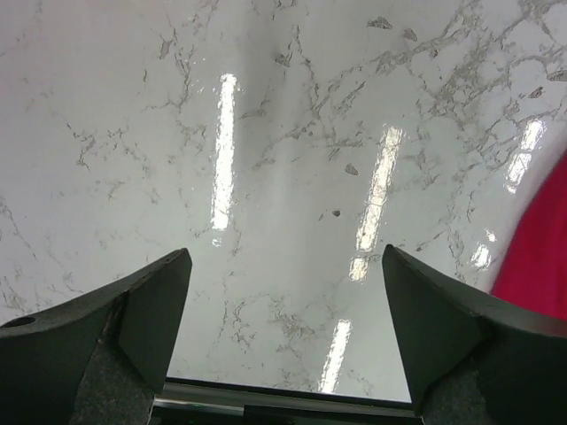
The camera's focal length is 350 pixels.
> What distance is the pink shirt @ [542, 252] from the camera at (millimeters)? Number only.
264
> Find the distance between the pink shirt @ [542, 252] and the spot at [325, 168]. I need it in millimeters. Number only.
182
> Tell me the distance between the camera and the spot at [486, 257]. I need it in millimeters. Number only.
268
